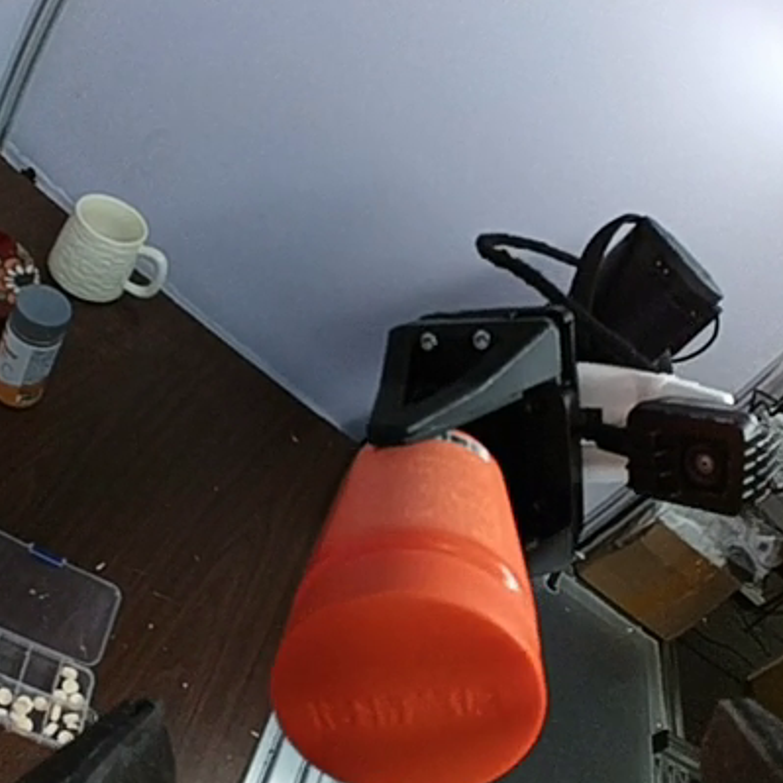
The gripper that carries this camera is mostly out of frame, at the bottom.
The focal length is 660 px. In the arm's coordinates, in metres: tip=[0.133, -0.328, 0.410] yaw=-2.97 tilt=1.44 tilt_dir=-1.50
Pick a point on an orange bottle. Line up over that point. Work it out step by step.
Orange bottle: pixel (409, 683)
Where the gripper would land: below the picture
Offset right in the picture: about -0.003 m
Offset up in the picture: about 0.015 m
Picture right, in the arm's axes = (cos(yaw), sin(yaw)) = (cos(-2.97), sin(-2.97)) = (-0.985, -0.171)
Picture up, in the arm's axes = (-sin(yaw), cos(yaw)) = (0.171, -0.985)
Move = offset right * picture right + offset up * picture up = -0.003 * (-0.985, -0.171) + 0.015 * (0.171, -0.985) = (0.006, -0.014) m
New position = tip + move = (0.133, -0.328) + (0.006, -0.014) = (0.139, -0.342) m
Length of the move = sqrt(0.006^2 + (-0.014)^2) = 0.015 m
Lined up before moving (within 0.02 m)? 0.015 < 0.02, so yes
